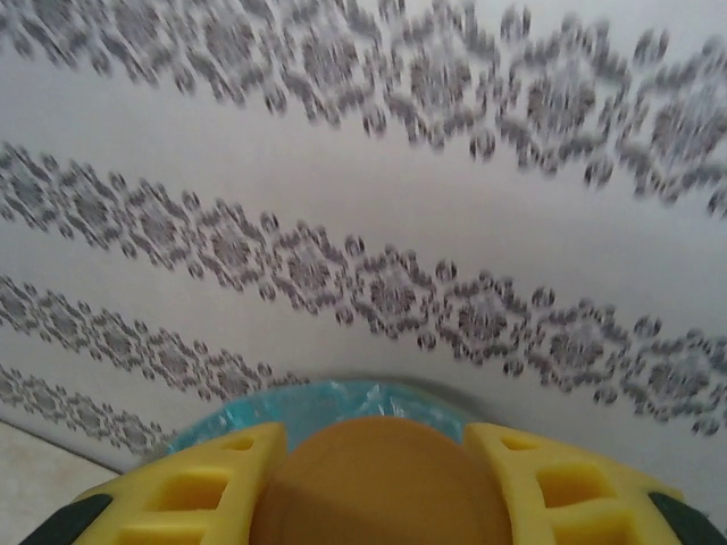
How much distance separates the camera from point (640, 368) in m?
0.268

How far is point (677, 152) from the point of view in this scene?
20.9 cm

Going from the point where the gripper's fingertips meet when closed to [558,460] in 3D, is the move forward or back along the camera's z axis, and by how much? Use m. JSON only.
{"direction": "back", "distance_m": 0.020}

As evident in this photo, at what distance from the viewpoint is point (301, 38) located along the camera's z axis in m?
0.235

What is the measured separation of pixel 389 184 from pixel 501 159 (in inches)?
2.50

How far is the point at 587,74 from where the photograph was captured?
205 millimetres

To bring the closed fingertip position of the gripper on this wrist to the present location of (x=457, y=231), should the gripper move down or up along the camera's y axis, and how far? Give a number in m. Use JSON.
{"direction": "up", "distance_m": 0.062}

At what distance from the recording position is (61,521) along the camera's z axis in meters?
0.059

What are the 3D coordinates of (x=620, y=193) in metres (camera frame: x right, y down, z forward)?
(0.131, -0.043, 0.225)

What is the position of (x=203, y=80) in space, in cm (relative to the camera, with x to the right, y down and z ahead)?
(-9.4, -11.6, 26.2)

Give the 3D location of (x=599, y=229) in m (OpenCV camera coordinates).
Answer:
(0.126, -0.025, 0.237)

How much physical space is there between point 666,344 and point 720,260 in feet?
0.185

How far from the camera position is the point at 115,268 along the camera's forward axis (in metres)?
0.362

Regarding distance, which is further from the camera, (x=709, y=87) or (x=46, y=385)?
(x=46, y=385)

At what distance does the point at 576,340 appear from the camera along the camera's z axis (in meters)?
0.272

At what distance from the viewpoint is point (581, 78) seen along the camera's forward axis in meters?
0.207

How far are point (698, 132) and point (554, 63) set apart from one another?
7.3 cm

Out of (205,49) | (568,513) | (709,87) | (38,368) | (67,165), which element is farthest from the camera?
(38,368)

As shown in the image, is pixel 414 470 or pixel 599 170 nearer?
pixel 414 470

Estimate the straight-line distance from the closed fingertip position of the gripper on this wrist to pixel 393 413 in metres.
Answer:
0.191

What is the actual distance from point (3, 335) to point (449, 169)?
48.5 cm

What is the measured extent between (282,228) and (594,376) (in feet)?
0.726

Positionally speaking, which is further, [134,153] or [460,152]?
[134,153]

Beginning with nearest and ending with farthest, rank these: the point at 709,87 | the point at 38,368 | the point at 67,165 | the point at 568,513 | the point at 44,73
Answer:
the point at 568,513, the point at 709,87, the point at 44,73, the point at 67,165, the point at 38,368

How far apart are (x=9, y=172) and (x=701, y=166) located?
17.98 inches

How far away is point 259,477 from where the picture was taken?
70 mm

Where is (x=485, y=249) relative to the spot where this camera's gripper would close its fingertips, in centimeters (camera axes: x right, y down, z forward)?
(7.1, -5.2, 16.8)
